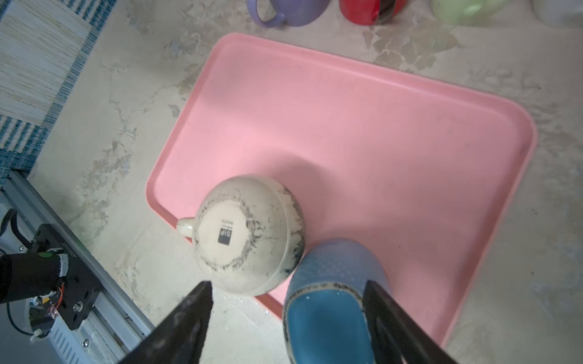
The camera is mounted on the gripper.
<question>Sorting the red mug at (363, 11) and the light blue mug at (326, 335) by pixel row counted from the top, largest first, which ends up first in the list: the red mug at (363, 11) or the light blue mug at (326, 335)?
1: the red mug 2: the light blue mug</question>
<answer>2</answer>
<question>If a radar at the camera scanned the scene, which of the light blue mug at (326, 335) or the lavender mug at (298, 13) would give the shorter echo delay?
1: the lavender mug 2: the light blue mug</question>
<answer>2</answer>
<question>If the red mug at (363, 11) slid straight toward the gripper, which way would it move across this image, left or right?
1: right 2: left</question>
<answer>2</answer>
